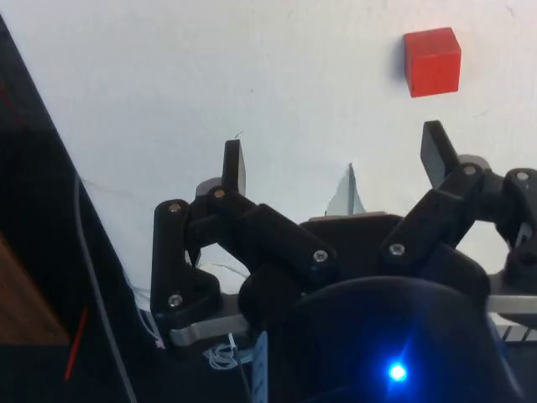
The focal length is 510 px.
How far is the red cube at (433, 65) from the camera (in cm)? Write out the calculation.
Actual size ≈ 6.6 cm
Edge pixels: (428, 30), (437, 93)
Size in the image = √((437 - 428)² + (93 - 30)²) = 64 px
Distance from the camera = focal length · actual size / size in the image = 510 · 6.6 / 64 = 52.6 cm
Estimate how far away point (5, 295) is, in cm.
101.2
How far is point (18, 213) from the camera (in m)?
1.281
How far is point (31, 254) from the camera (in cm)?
122.1
